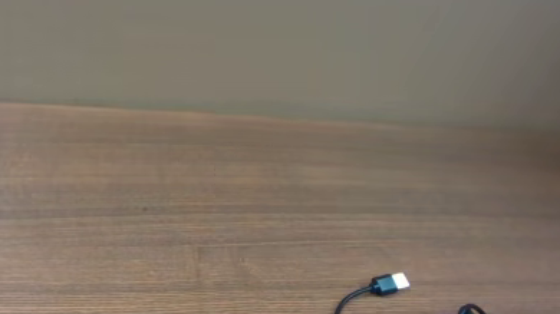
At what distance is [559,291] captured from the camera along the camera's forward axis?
1.404ft

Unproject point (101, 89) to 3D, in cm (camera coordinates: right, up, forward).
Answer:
(-23.4, 8.9, 58.7)

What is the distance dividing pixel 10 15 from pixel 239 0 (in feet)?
0.898

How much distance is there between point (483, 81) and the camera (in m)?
0.739

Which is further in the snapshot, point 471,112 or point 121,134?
point 471,112

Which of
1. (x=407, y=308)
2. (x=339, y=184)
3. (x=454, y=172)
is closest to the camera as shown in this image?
(x=407, y=308)

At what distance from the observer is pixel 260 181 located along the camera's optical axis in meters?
0.496

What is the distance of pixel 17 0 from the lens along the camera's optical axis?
50.9 cm

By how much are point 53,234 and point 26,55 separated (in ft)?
0.965

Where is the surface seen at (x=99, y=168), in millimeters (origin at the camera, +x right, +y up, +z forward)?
(-184, -11, 456)

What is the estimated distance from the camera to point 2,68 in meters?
0.539

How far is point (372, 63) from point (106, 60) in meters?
0.361

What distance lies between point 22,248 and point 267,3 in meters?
0.413

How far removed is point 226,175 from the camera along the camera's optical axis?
491mm

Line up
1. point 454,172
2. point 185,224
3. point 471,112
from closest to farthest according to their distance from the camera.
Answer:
point 185,224, point 454,172, point 471,112

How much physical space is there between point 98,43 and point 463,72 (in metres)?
0.515

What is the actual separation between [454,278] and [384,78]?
13.84 inches

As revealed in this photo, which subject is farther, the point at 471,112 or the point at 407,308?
the point at 471,112

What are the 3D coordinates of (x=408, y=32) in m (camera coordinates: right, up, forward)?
(0.171, 0.169, 0.666)

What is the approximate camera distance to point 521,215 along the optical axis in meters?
0.540

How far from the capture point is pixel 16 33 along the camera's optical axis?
52.6 cm

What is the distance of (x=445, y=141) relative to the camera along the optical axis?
2.274 ft

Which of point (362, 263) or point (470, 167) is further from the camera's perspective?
point (470, 167)
